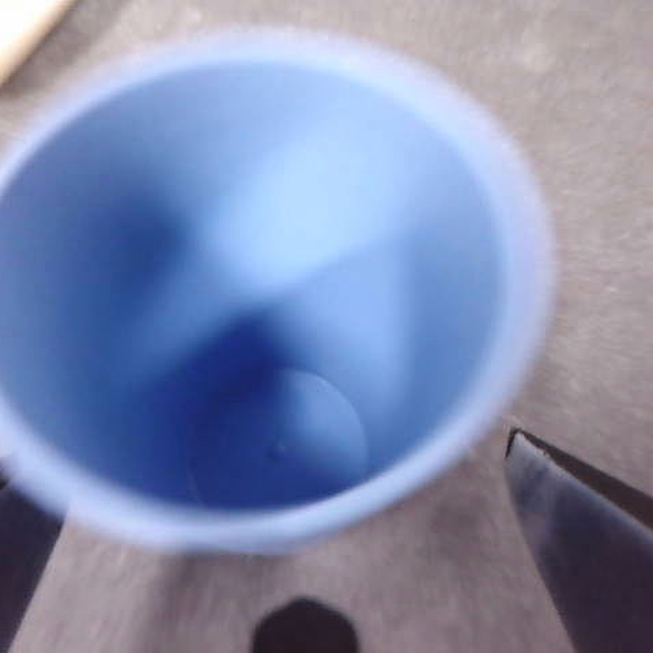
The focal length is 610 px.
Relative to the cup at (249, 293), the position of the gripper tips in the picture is lower.
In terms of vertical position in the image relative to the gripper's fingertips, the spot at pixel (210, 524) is further down.
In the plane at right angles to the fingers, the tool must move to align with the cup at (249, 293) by 10 millimeters left and 30 millimeters up.
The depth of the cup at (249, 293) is 136 millimeters.
